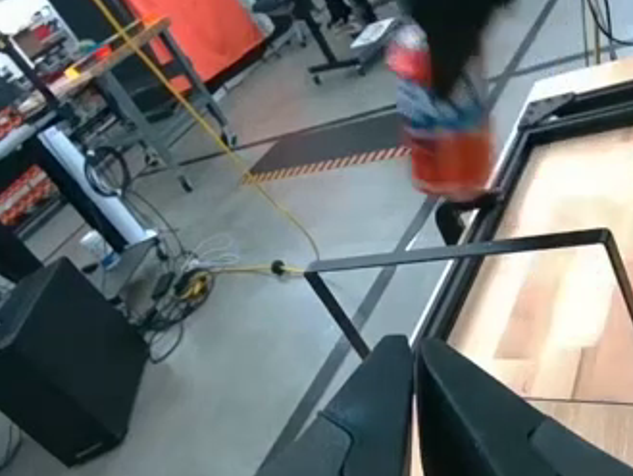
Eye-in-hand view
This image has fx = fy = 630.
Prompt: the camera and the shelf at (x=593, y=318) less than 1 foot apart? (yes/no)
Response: no

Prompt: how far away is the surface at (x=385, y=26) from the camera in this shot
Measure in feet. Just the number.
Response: 15.4

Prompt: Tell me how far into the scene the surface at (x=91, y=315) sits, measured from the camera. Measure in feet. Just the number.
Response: 8.5

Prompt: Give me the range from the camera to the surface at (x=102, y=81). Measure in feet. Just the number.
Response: 14.2

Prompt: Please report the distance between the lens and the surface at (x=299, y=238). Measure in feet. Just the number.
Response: 9.8

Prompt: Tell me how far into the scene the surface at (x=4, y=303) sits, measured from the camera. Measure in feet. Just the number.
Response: 8.3

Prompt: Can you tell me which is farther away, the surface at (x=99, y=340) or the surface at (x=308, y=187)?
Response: surface at (x=308, y=187)

